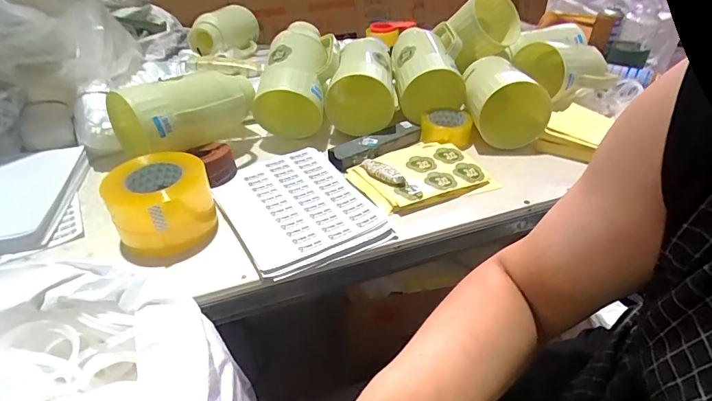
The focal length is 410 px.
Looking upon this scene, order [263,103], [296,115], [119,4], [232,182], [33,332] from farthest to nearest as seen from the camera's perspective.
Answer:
1. [119,4]
2. [296,115]
3. [263,103]
4. [232,182]
5. [33,332]

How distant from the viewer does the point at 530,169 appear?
751 millimetres

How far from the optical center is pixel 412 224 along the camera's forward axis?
0.635 m

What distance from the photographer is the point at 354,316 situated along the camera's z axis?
868 mm

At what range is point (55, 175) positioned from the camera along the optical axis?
826mm

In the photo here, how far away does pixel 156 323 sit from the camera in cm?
37.9

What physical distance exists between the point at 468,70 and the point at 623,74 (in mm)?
428

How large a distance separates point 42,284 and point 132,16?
229.5 cm

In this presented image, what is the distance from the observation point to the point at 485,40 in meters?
0.903

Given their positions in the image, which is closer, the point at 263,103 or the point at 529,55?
the point at 263,103

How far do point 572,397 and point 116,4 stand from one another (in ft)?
9.063

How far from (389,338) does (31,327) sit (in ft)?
2.168

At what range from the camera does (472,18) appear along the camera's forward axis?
34.66 inches

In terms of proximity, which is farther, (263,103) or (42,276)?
(263,103)

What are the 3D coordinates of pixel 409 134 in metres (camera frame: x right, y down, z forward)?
(0.107, -0.133, 0.819)

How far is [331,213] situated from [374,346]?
407 millimetres

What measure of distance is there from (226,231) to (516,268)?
426 mm

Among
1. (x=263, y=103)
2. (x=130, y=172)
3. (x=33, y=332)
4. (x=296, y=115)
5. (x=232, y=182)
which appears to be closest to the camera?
(x=33, y=332)

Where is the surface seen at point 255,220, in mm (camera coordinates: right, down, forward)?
(-153, 31, 617)

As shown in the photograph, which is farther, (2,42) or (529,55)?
(529,55)

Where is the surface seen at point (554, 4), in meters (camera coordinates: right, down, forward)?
(0.684, -0.675, 1.399)

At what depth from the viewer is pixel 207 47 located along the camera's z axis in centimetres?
118.1

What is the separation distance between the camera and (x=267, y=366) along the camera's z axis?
2.935ft
